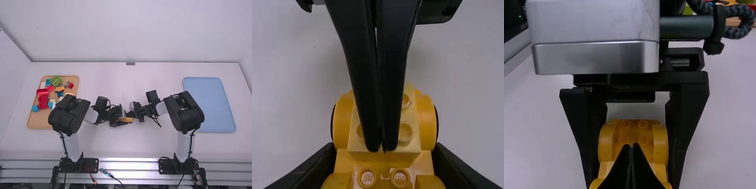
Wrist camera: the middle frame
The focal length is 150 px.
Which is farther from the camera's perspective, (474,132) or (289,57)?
(289,57)

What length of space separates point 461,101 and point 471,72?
0.114ft

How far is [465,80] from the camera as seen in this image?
0.136 metres

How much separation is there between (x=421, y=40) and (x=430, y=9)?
0.069 metres

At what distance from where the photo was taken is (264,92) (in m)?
0.129

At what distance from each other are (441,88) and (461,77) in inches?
0.95

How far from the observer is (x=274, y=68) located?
14.4 cm

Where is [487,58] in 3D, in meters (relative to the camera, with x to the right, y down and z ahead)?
(0.105, -0.037, 0.150)

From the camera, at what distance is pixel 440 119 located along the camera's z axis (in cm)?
11.5

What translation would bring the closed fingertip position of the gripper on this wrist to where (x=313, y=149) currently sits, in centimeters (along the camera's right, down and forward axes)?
(-4.7, 0.2, 0.9)

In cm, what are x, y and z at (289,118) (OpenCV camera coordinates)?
(-7.0, 1.7, 11.7)

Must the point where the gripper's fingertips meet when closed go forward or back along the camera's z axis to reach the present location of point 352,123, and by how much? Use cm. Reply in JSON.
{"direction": "back", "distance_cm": 2.1}

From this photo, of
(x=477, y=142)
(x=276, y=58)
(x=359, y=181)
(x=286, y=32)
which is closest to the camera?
(x=359, y=181)

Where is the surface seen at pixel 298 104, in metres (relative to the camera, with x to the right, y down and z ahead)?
(-0.066, 0.007, 0.123)

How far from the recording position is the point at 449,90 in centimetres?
13.0

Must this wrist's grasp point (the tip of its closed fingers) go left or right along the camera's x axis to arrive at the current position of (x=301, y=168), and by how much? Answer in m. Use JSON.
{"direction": "left", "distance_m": 0.033}

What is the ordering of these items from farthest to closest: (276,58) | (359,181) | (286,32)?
(286,32)
(276,58)
(359,181)

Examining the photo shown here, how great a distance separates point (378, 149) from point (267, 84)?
4.89 inches

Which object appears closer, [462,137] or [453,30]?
[462,137]

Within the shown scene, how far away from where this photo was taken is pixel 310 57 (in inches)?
5.95

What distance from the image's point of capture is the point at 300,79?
0.137 meters

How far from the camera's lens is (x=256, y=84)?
0.134 metres

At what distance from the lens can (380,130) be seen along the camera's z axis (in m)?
0.063

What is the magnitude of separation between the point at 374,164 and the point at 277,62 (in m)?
0.138

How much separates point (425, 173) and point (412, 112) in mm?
30

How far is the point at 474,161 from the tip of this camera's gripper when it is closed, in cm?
6.1

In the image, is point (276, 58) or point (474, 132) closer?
point (474, 132)
